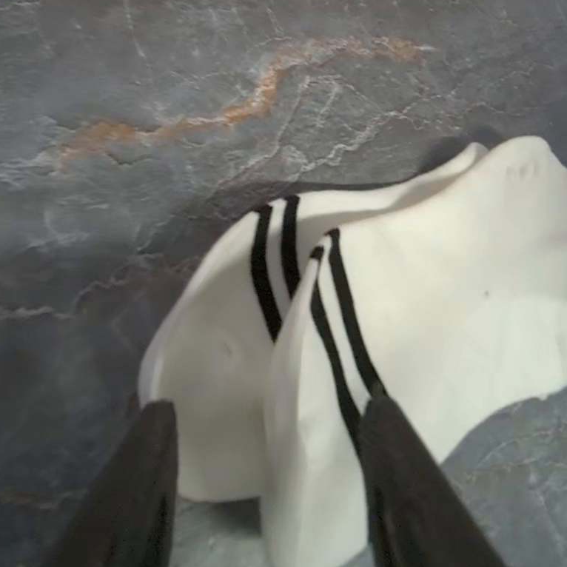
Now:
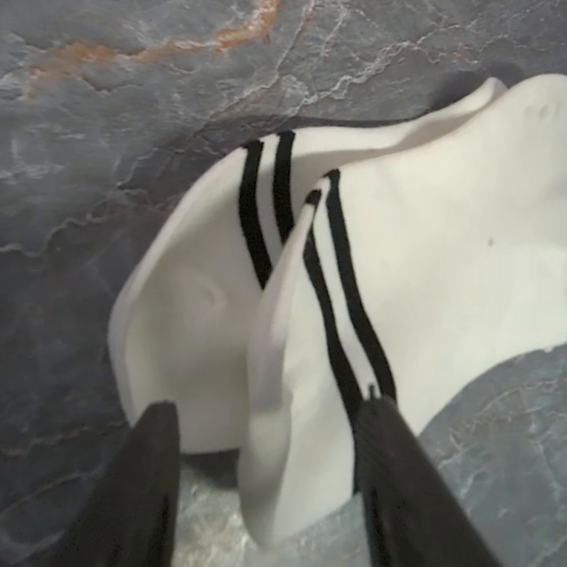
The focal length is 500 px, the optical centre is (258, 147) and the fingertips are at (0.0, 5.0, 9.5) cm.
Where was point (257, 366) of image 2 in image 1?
[273, 413]
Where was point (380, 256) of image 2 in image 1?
[382, 308]
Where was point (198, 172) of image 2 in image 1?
[213, 235]
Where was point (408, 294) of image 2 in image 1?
[410, 344]
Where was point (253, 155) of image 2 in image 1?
[263, 219]
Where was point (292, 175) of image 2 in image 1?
[297, 236]
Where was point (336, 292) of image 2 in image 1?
[342, 342]
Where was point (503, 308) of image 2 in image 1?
[499, 357]
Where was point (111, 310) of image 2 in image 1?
[139, 365]
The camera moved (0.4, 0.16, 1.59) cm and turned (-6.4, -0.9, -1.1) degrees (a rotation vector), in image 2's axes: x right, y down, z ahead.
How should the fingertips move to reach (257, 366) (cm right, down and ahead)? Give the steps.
In image 1: (273, 413)
Lens distortion: small, but non-square pixels can throw off triangulation
Depth ≈ 11.4 cm
Right of the camera ≈ 0.0 cm
Down from the camera ≈ 4.7 cm
From the fingertips = (right, down, depth) − fingertips = (0.0, 4.7, 11.4) − (0.0, 5.0, 9.5) = (0.0, -0.3, 1.9) cm
If I closed now, would that point be between the fingertips? no
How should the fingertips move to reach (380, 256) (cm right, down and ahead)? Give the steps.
In image 1: (382, 308)
Lens distortion: small
Corrected for the turn = (382, 308) rotated by (6.4, 0.9, 1.1) degrees = (384, 251)
Parallax in y = 251 − 256 = -5 px, too small to triangulate
Depth ≈ 15.4 cm
Right of the camera ≈ 3.8 cm
Down from the camera ≈ 3.1 cm
From the fingertips = (right, down, depth) − fingertips = (3.8, 3.1, 15.4) − (0.0, 5.0, 9.5) = (3.8, -1.9, 5.9) cm
If I closed now, would that point be between the fingertips? no
